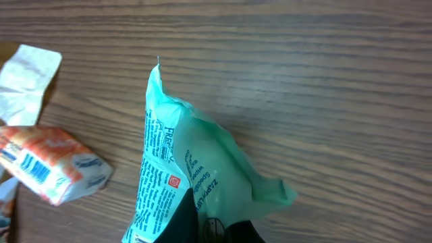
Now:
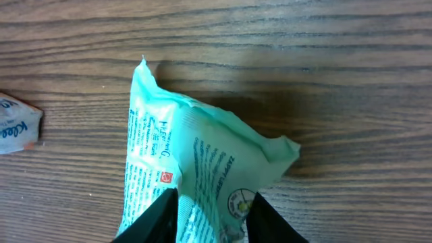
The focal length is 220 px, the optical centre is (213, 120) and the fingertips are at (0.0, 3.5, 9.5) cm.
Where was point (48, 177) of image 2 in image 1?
[99, 213]
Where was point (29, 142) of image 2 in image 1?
[98, 187]
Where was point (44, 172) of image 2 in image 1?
[97, 209]
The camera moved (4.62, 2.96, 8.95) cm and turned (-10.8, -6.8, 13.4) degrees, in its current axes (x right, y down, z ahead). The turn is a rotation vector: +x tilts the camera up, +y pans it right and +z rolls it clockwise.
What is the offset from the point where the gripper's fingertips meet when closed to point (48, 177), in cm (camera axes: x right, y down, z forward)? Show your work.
Match in image 1: (99, 213)
Lens distortion: small
Without the rotation = (99, 213) rotated by (10.8, 6.8, -13.4) degrees = (153, 183)
Shift in x = 153 - 48 = 105 px
Pixels from centre = 153 - 213 = -60 px
Depth = (focal length × move right - pixels from centre × move ahead) / shift = (220 × 4.62 - (-60) × 8.95) / 105 = (1016.4 - (-537)) / 105 = 1553.4 / 105 = 14.8 cm
Right of the camera ≈ -11.3 cm
Down from the camera ≈ 3.9 cm
Offset = (right, down, depth) - fingertips = (-11.3, 3.9, 14.8) - (0.0, 3.5, 9.5) = (-11.3, 0.4, 5.3) cm
Would closing now pinch that exact spot? no
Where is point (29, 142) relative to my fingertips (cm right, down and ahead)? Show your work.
Match in image 1: (98, 187)
Lens distortion: small
Without the rotation = (98, 187) rotated by (10.8, 6.8, -13.4) degrees = (146, 161)
Shift in x = 146 - 29 = 117 px
Pixels from centre = 146 - 213 = -67 px
Depth = (focal length × move right - pixels from centre × move ahead) / shift = (220 × 4.62 - (-67) × 8.95) / 117 = (1016.4 - (-599.65)) / 117 = 1616.05 / 117 = 13.8 cm
Right of the camera ≈ -11.8 cm
Down from the camera ≈ 1.4 cm
Offset = (right, down, depth) - fingertips = (-11.8, 1.4, 13.8) - (0.0, 3.5, 9.5) = (-11.8, -2.1, 4.3) cm
Would closing now pinch that exact spot? no
